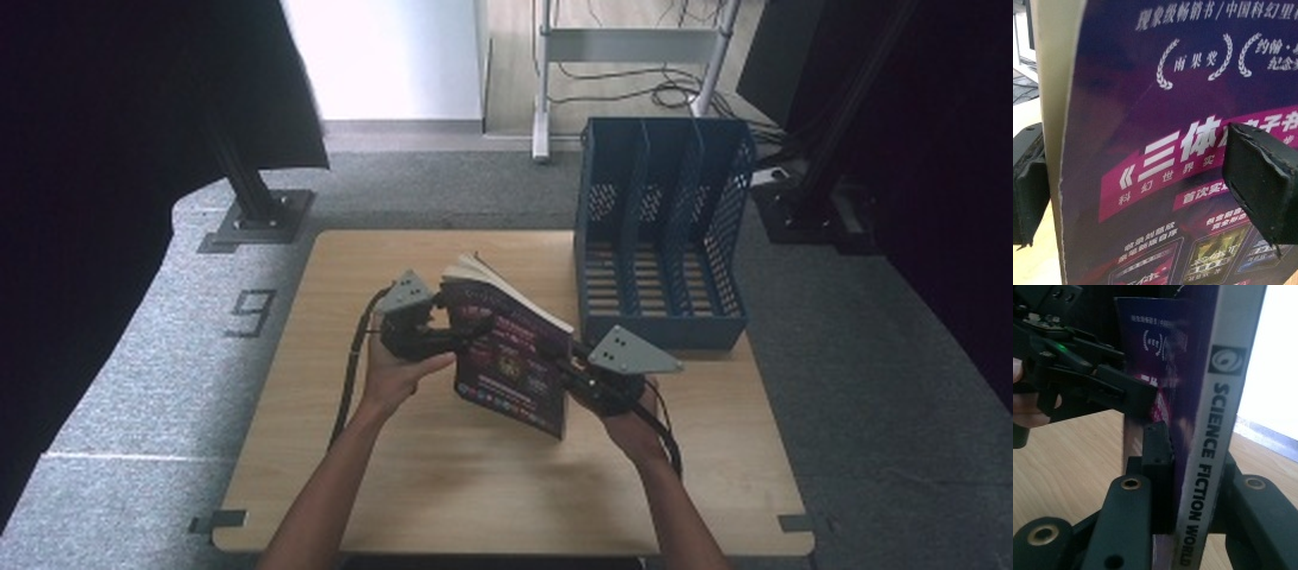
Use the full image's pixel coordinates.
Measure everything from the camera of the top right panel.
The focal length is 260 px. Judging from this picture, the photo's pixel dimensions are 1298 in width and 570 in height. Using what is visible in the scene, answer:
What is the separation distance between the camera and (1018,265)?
22.9 cm

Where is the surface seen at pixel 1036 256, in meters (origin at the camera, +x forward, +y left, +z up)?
(0.240, 0.117, -0.112)

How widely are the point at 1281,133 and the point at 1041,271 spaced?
233 millimetres

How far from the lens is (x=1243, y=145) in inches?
3.64

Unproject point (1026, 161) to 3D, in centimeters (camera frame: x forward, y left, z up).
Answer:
(7.3, 3.8, -0.6)

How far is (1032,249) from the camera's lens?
0.244 meters

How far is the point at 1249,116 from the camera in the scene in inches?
4.06

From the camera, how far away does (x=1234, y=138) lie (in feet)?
0.317

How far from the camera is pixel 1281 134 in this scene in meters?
0.117

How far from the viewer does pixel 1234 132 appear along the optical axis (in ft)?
0.315

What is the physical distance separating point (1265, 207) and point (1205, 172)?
3.0 centimetres

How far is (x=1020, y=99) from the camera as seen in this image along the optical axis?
58.32 inches

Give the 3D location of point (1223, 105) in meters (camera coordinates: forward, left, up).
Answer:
(0.100, -0.025, 0.014)

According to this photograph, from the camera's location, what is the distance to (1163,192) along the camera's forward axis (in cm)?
10.4
